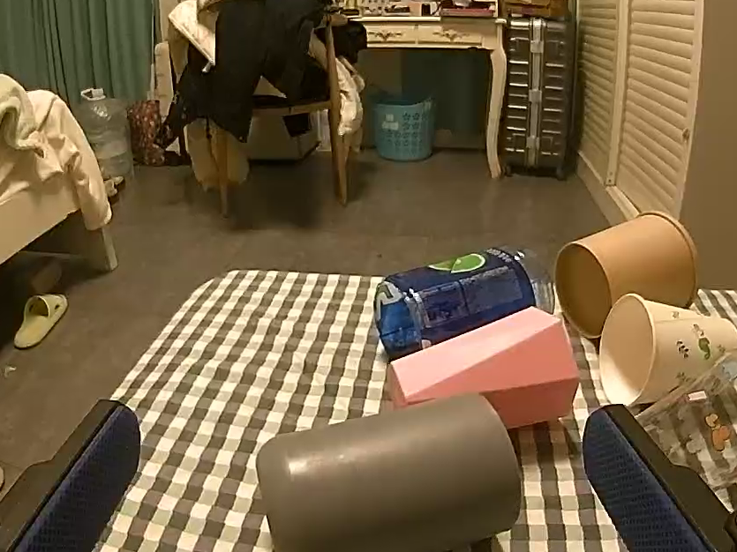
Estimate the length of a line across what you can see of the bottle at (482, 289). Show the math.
Real size ≈ 12.4 cm
Endpoints: (376, 321), (545, 271)
Size in pixels = √((545 − 376)² + (321 − 271)²) = 176 px
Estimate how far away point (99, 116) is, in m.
2.475
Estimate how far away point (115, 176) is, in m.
2.603
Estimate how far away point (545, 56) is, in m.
2.160
